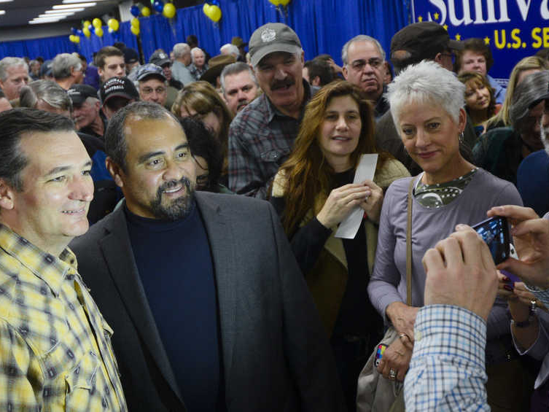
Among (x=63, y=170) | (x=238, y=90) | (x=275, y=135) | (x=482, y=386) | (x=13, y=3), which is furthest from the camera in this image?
(x=13, y=3)

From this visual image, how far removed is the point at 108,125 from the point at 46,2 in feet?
59.1

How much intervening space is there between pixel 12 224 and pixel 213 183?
1.33m

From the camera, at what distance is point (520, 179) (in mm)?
2294

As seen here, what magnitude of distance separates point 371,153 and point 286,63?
2.93ft

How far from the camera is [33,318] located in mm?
1175

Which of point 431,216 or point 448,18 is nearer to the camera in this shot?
point 431,216

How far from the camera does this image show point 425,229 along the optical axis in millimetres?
1871

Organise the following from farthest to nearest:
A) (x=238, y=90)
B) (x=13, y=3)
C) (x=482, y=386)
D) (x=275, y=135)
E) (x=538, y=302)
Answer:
(x=13, y=3) → (x=238, y=90) → (x=275, y=135) → (x=538, y=302) → (x=482, y=386)

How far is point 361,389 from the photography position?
192 cm

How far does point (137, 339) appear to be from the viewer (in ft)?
5.15

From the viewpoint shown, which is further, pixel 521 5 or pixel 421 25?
pixel 521 5

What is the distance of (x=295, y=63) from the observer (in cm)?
296

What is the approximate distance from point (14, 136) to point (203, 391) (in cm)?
91

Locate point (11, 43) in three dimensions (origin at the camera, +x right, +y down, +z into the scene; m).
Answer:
(-13.15, -8.13, 27.58)

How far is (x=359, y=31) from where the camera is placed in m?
8.71

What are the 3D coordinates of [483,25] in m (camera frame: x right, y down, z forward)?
(2.40, -2.07, 6.21)

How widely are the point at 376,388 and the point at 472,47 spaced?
144 inches

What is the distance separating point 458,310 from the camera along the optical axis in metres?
0.89

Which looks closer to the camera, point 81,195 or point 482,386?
point 482,386

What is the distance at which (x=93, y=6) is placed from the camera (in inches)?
795

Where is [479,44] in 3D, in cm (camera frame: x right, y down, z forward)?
(176, -139, 466)

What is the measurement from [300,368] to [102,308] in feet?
2.15
